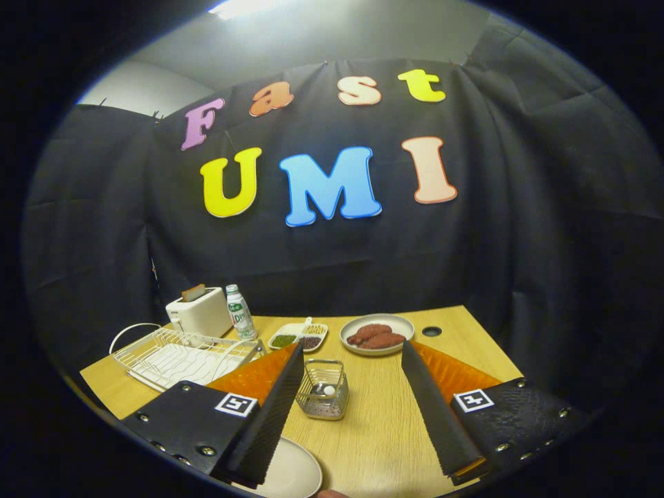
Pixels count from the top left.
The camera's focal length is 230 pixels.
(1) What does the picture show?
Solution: A two-jawed gripper reaches over a wooden table set with kitchen items and food, in front of a black cloth backdrop with colourful letters spelling "Fast UMI".
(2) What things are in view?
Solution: A toaster with bread, a bottle, a white wire rack, a divided dish, plates, reddish-brown food, a small wire basket, colourful letters and a gripper.
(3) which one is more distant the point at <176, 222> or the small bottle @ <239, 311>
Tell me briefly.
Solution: It's the point at <176, 222>.
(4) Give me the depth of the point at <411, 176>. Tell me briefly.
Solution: Close to 29.2 inches.
